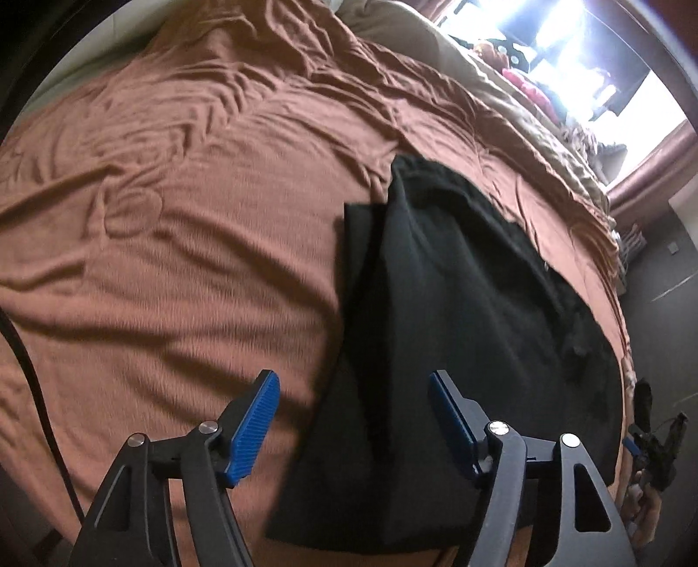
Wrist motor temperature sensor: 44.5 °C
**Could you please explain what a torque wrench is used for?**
A torque wrench is used to tighten a bolt or nut to a specific torque.

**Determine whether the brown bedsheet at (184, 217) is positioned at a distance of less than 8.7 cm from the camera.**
no

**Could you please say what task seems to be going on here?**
It looks like a piece of clothing is being folded or laid out on a bed.

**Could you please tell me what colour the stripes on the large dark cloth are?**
It's plain, with no stripes.

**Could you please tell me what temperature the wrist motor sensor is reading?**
The wrist motor temperature sensor reads 44.5 °C.

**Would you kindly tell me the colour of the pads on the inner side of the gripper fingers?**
The pads are blue.

